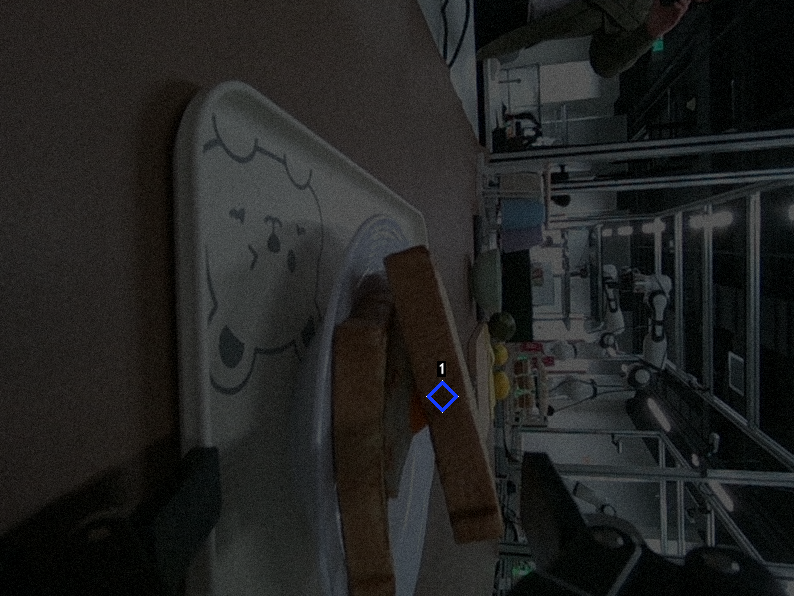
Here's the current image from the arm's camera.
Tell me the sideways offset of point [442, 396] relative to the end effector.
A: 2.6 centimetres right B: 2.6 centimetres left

A: 2.6 centimetres right

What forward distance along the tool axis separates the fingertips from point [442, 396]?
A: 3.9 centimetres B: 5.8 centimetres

A: 3.9 centimetres

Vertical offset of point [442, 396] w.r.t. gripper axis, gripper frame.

1.5 centimetres up

